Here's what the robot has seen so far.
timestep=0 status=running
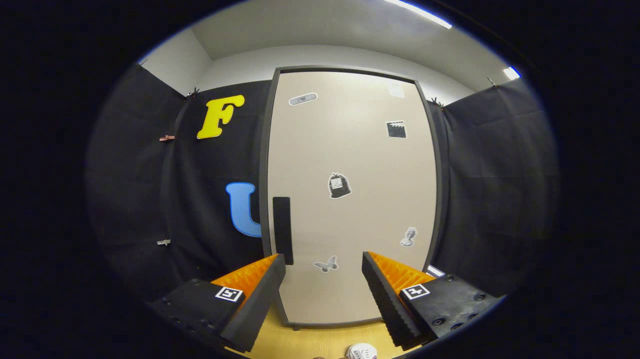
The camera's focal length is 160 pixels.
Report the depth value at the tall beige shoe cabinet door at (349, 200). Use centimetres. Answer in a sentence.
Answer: The tall beige shoe cabinet door at (349, 200) appears at a camera distance of 29.0 cm.
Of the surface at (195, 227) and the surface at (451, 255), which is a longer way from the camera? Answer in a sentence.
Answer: Of the surface at (195, 227) and the surface at (451, 255), the one sitting further away is the surface at (451, 255).
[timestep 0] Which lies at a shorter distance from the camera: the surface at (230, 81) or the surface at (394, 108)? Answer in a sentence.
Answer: Of the surface at (230, 81) and the surface at (394, 108), the camera is closer to the surface at (394, 108).
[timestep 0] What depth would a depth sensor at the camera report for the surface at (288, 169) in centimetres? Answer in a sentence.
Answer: The surface at (288, 169) lies at roughly 28.8 cm from the camera.
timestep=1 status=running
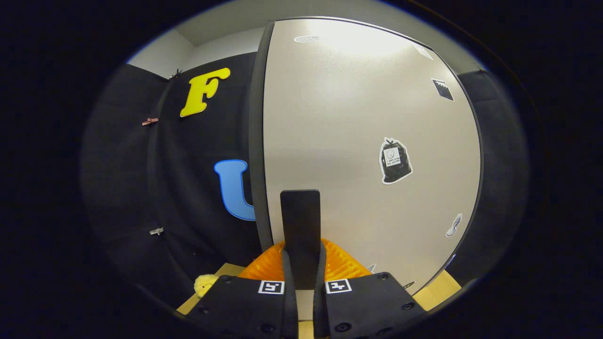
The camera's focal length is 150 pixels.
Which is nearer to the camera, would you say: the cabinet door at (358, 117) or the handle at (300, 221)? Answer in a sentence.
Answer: In this photo, of the cabinet door at (358, 117) and the handle at (300, 221), the one closer to the camera is the handle.
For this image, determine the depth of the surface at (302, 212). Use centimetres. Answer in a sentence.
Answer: In camera coordinates, the surface at (302, 212) has a depth of 11.6 cm.
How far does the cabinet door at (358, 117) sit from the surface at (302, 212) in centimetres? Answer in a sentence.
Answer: The surface at (302, 212) and the cabinet door at (358, 117) sit about 11.6 cm from each other.
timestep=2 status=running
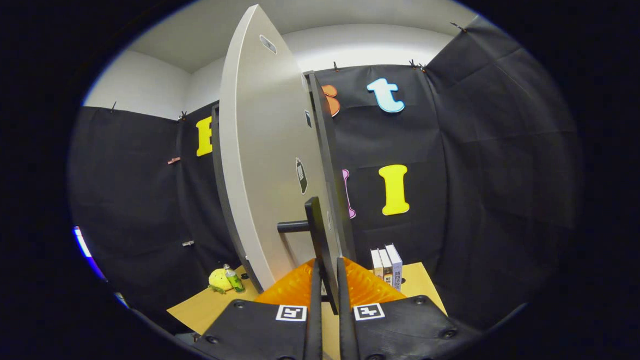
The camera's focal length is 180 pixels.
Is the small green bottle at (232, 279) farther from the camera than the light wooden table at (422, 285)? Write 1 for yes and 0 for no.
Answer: 1
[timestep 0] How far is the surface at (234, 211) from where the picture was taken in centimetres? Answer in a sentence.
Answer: The camera sees the surface at (234, 211) at a depth of 68.9 cm.
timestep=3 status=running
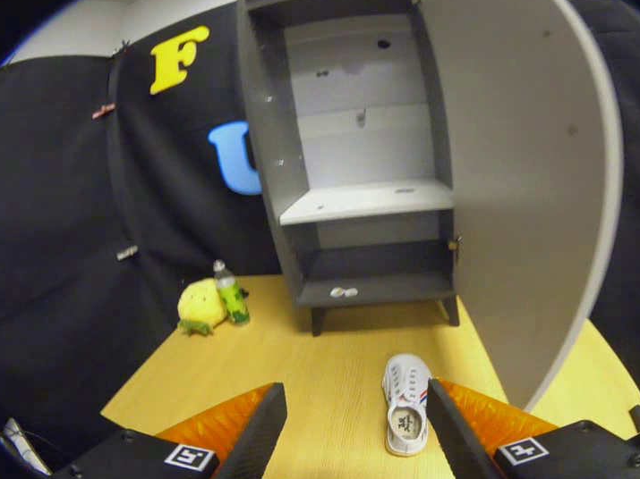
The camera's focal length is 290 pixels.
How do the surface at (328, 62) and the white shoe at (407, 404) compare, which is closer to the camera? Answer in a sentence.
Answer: The surface at (328, 62) and the white shoe at (407, 404) differ in depth, and the closer of them is the white shoe at (407, 404).
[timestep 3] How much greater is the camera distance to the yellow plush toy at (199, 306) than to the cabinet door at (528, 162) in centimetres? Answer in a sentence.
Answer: The distance from the camera to the yellow plush toy at (199, 306) minus the distance to the cabinet door at (528, 162) comes out to 52.2 cm.
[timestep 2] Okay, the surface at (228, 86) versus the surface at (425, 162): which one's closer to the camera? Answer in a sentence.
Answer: Comparing the surface at (228, 86) with the surface at (425, 162), the nearer to the camera is the surface at (228, 86).
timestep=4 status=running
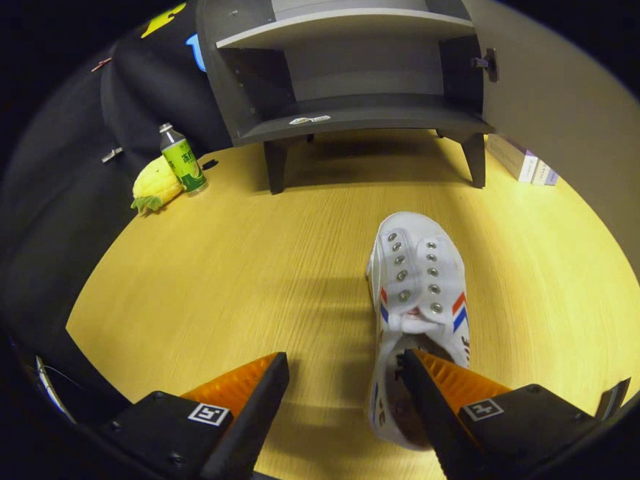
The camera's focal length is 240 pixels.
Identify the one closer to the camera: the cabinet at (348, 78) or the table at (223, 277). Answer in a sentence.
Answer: In this photo, of the cabinet at (348, 78) and the table at (223, 277), the one closer to the camera is the table.
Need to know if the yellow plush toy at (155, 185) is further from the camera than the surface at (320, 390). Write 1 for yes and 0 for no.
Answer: 1
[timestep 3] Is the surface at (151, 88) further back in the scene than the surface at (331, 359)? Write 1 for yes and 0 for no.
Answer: 1
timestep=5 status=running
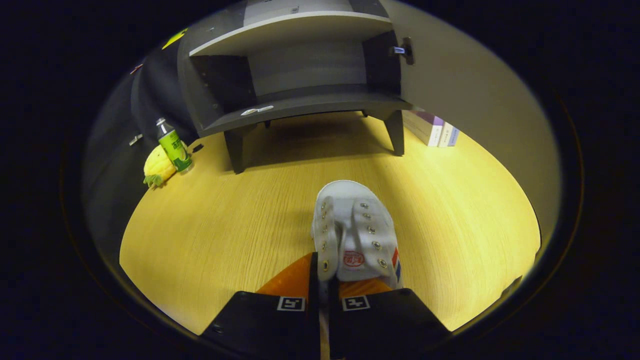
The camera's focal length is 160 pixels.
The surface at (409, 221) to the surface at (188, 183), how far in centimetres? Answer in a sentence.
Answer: The surface at (409, 221) and the surface at (188, 183) are 47.0 cm apart.
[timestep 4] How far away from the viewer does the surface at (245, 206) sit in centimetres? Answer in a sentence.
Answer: The surface at (245, 206) has a depth from the camera of 39.6 cm.
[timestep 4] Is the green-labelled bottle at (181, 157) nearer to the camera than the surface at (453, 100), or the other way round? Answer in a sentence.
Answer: Of the surface at (453, 100) and the green-labelled bottle at (181, 157), the lower depth value goes to the surface at (453, 100).
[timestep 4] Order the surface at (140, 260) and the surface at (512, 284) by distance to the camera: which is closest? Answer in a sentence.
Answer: Of the two, the surface at (140, 260) and the surface at (512, 284), the one nearest the camera is the surface at (512, 284).
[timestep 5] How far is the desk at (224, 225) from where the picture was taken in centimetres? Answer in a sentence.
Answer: The desk at (224, 225) appears at a camera distance of 21.4 cm.
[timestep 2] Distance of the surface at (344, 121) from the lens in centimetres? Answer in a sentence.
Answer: From where the picture was taken, the surface at (344, 121) is about 92.5 cm away.
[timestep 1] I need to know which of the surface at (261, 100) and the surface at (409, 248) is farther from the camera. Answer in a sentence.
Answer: Between the surface at (261, 100) and the surface at (409, 248), the greater distance from the camera belongs to the surface at (409, 248).
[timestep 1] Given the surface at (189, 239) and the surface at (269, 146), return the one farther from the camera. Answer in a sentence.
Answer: Of the surface at (189, 239) and the surface at (269, 146), the more remote from the camera is the surface at (189, 239).
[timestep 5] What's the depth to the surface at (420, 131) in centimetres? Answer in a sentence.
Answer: From the look of it, the surface at (420, 131) is 32.5 cm from the camera.
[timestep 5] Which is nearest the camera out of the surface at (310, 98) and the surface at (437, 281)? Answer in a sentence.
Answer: Checking the surface at (310, 98) against the surface at (437, 281), the one with less depth is the surface at (437, 281).
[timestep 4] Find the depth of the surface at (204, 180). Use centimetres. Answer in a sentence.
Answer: The surface at (204, 180) is at a depth of 49.7 cm.
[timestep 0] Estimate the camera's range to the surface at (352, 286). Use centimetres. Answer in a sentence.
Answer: The surface at (352, 286) sits 29.1 cm from the camera.
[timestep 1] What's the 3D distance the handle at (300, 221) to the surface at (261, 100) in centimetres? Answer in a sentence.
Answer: The actual distance between the handle at (300, 221) and the surface at (261, 100) is close to 13.8 cm.
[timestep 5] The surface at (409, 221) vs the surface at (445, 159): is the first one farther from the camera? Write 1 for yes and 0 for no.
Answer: 0
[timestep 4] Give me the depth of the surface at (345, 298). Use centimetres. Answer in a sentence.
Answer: The distance between the lens and the surface at (345, 298) is 23.5 cm.
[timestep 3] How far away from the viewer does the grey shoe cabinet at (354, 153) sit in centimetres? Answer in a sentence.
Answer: Seen from the camera, the grey shoe cabinet at (354, 153) lies at a depth of 75.3 cm.
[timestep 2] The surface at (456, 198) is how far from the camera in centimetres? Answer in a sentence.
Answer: The camera is separated from the surface at (456, 198) by 80.2 cm.
